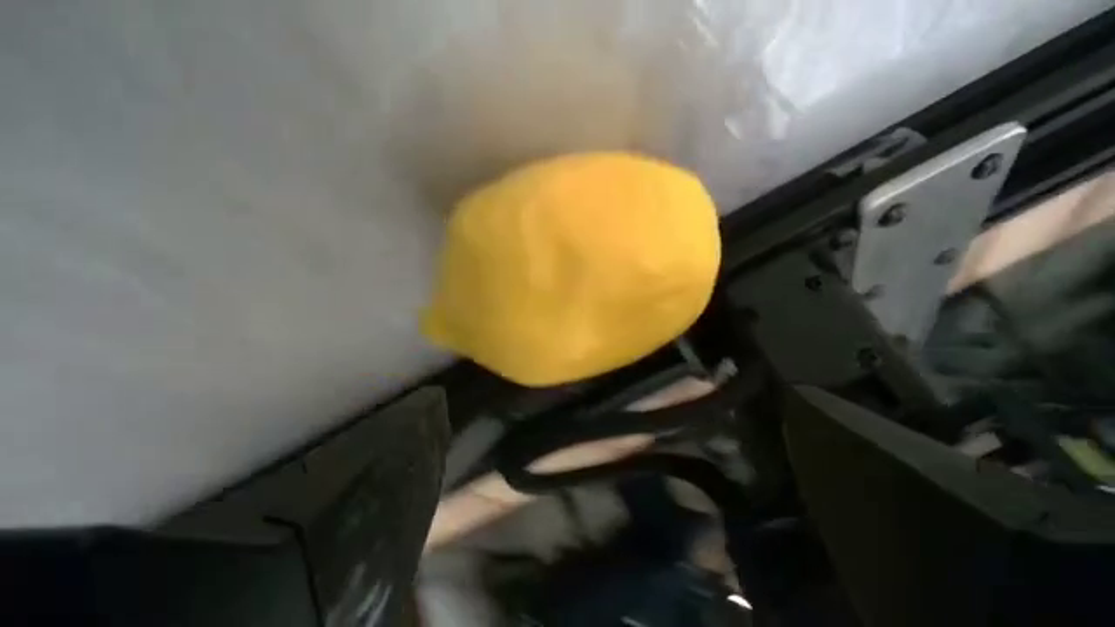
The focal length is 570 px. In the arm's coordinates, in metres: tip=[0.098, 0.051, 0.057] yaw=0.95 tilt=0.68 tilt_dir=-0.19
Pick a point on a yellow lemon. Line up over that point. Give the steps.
Yellow lemon: pixel (575, 262)
Going straight down, the gripper lands at: (575, 316)
Offset right in the picture ≈ 0.002 m
Offset up in the picture ≈ 0.010 m
Picture right, in the arm's axes = (cos(yaw), sin(yaw)) = (cos(0.95), sin(0.95)) = (0.582, 0.813)
Picture up, in the arm's axes = (-sin(yaw), cos(yaw)) = (-0.813, 0.582)
Move = offset right × picture right + offset up × picture up = 0.002 × (0.582, 0.813) + 0.010 × (-0.813, 0.582) = (-0.007, 0.007) m
New position = tip + move = (0.098, 0.051) + (-0.007, 0.007) = (0.091, 0.058) m
Length of the move = √((-0.007)² + 0.007²) = 0.010 m
Already lined up (within 0.02 m)? 0.010 < 0.02, so yes
